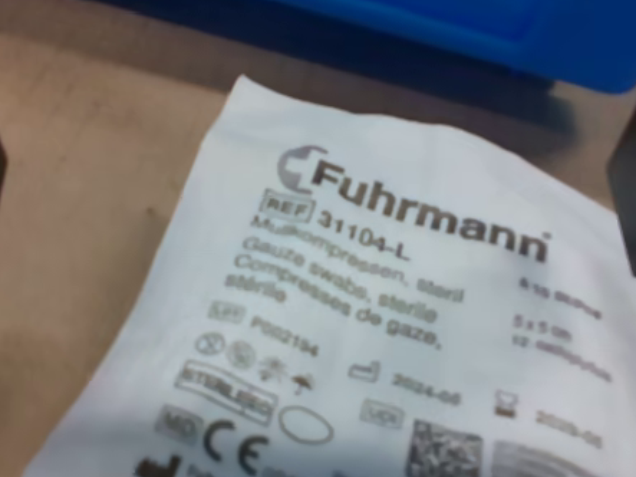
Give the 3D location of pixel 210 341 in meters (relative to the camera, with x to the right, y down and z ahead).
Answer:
(-0.013, 0.013, 0.108)

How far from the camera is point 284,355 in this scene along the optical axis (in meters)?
0.109

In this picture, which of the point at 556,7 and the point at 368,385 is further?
the point at 556,7

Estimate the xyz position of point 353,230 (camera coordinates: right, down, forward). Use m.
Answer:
(0.005, -0.001, 0.126)

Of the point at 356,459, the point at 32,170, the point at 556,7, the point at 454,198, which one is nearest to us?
the point at 356,459

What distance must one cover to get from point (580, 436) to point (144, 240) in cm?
8.1

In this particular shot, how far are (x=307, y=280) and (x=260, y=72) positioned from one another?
95 millimetres

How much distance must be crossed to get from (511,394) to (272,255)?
0.117 feet

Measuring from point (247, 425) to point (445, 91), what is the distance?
0.134 metres

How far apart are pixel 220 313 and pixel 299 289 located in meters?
0.011

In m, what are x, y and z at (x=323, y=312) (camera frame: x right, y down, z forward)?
(0.001, 0.010, 0.115)

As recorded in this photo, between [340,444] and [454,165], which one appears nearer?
[340,444]

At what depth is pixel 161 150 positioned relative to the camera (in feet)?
0.568

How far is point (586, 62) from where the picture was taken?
0.635 feet

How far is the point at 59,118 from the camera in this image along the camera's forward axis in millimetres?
172

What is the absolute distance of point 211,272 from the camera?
11.5 cm

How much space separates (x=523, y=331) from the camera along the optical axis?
11.9cm

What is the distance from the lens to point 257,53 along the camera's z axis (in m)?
0.206

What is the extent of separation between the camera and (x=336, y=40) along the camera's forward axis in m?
0.219

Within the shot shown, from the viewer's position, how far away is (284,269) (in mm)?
117

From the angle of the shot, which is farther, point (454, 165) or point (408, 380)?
point (454, 165)

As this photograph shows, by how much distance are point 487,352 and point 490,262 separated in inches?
0.63

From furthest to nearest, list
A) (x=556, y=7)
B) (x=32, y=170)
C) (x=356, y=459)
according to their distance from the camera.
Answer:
(x=556, y=7), (x=32, y=170), (x=356, y=459)
